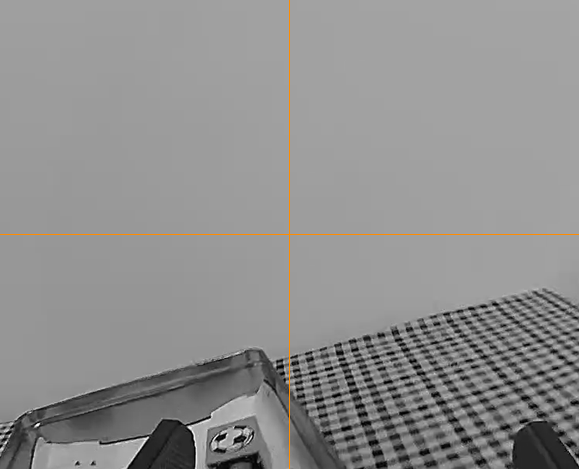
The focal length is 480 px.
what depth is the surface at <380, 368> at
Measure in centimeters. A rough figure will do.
Looking through the camera, the surface at <380, 368> is about 38 cm away.
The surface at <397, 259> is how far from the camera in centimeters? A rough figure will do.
The depth at the surface at <397, 259> is 45 cm.
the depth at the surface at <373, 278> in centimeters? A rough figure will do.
The depth at the surface at <373, 278> is 45 cm.
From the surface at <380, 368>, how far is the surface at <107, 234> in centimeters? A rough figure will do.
A string stretched from the surface at <380, 368> to the surface at <107, 234> would measure 27 cm.
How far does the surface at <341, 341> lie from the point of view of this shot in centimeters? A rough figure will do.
Along the camera's viewing axis, the surface at <341, 341> is 45 cm out.
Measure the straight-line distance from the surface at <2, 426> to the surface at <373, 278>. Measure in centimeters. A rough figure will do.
The straight-line distance between the surface at <2, 426> and the surface at <373, 278> is 41 cm.
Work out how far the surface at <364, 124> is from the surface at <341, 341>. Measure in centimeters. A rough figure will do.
Taking depth into account, the surface at <364, 124> and the surface at <341, 341> are 20 cm apart.
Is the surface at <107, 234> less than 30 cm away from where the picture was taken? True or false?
false
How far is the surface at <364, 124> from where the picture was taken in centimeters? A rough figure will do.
From the viewpoint of this photo, the surface at <364, 124> is 43 cm away.
